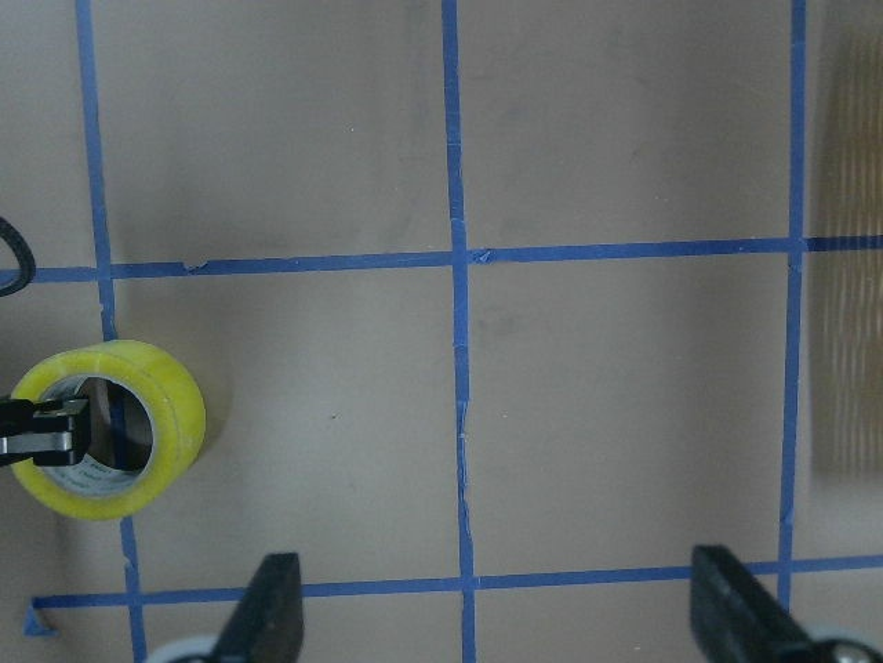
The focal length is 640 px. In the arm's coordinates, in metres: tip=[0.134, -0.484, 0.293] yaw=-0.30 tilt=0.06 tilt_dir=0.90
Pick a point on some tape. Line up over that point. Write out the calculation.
Tape: pixel (93, 491)
Spot straight below the gripper: (453, 391)
Gap right in the image ≈ -0.240 m
Gap up in the image ≈ -0.054 m
Image right, in the arm's axes = (cos(yaw), sin(yaw)) = (cos(-0.30), sin(-0.30)) = (0.955, -0.296)
Image up, in the arm's axes = (-sin(yaw), cos(yaw)) = (0.296, 0.955)
Move = gap right * image right + gap up * image up = -0.240 * (0.955, -0.296) + (-0.054) * (0.296, 0.955) = (-0.245, 0.019) m
Goal = tip + move = (0.134, -0.484) + (-0.245, 0.019) = (-0.111, -0.465) m
Length of the move = sqrt((-0.245)^2 + 0.019^2) = 0.246 m
Already lined up (within 0.02 m)? 0.246 >= 0.02, so no
